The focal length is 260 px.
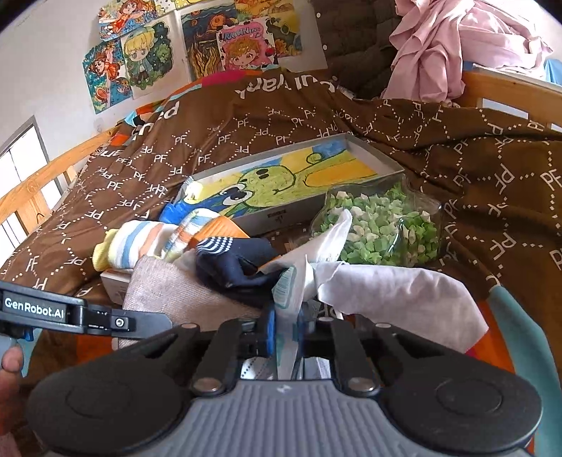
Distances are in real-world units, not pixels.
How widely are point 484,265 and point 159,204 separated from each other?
505 mm

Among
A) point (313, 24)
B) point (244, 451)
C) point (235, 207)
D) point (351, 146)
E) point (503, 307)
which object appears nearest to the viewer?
point (244, 451)

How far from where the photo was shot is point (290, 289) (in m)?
0.130

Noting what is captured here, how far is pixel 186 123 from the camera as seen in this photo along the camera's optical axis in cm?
67.6

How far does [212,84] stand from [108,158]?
42.2 centimetres

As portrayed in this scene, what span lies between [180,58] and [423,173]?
3.848ft

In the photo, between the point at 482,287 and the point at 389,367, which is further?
the point at 482,287

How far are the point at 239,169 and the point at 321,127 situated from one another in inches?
8.61

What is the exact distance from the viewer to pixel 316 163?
0.503 m

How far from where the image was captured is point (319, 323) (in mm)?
94

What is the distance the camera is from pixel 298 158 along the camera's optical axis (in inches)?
20.96

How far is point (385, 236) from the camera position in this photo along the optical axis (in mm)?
237

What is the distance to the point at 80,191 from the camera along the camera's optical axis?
1.738ft

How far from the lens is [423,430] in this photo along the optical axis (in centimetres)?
3.4

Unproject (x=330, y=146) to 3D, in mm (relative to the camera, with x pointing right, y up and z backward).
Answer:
(104, 173, -533)

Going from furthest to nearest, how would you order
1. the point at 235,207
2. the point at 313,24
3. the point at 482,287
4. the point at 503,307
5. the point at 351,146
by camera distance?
the point at 313,24 > the point at 351,146 > the point at 235,207 > the point at 482,287 > the point at 503,307

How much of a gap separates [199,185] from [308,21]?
1009 millimetres

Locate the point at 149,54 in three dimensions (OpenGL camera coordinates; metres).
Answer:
(-0.627, 0.842, -0.943)

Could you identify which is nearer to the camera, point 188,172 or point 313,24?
point 188,172

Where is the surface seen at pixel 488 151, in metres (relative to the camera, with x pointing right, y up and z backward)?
(0.279, 0.110, -0.264)

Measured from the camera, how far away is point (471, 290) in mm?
188

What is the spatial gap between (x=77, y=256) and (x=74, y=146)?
4.195 feet

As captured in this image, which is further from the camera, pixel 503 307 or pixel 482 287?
pixel 482 287
